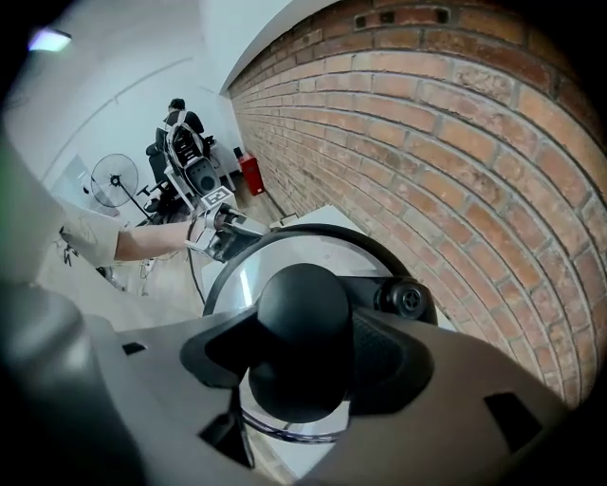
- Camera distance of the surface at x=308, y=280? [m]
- 0.099 m
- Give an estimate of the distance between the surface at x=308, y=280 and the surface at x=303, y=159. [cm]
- 74.2 cm
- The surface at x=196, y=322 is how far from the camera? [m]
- 0.065 m
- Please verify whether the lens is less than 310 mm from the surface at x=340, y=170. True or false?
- false
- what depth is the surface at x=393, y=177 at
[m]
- 0.328 m
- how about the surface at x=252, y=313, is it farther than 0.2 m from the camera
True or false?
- false
